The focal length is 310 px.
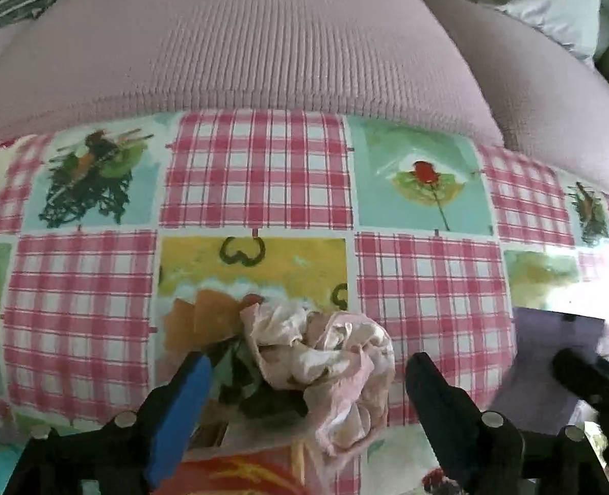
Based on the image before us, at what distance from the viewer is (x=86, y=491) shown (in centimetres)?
11.8

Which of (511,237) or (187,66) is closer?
(511,237)

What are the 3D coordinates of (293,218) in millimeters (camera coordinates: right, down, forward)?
(-7, -18, 194)

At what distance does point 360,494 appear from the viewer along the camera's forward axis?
0.473 feet

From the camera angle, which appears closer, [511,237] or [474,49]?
[511,237]

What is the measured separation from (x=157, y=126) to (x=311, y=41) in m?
0.178

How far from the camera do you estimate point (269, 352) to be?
14.5 cm

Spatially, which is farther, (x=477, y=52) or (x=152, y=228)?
(x=477, y=52)

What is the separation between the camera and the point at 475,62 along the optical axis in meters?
0.360

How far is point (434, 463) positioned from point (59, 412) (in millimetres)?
246

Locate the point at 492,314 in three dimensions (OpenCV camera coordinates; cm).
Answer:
(13.6, 4.5, 19.3)

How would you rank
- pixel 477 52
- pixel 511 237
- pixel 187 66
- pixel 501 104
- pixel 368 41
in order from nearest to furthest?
pixel 511 237, pixel 187 66, pixel 368 41, pixel 501 104, pixel 477 52

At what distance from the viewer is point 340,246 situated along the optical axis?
193 mm

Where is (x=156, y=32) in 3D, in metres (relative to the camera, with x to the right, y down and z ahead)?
(-0.158, -0.237, 0.253)

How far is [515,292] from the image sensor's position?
0.202 m

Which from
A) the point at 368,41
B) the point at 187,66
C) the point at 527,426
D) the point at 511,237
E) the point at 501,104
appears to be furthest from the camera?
the point at 501,104

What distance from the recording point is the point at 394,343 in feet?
0.584

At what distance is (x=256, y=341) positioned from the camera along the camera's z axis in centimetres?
14.7

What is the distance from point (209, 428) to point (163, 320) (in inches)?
2.66

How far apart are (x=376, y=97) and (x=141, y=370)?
0.918ft

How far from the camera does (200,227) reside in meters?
0.184

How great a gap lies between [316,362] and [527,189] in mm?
252

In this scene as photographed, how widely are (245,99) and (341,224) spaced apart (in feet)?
0.473
